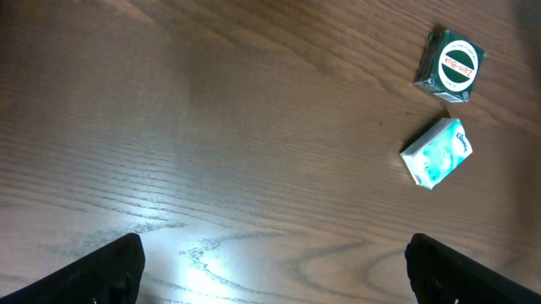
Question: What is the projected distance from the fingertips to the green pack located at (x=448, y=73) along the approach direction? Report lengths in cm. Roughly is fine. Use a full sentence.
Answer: Moving straight along its axis, the tool tip reaches the level of the green pack located at (x=448, y=73) after 25 centimeters.

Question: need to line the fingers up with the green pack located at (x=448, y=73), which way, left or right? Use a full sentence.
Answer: In this image, the green pack located at (x=448, y=73) sits on the gripper's right.

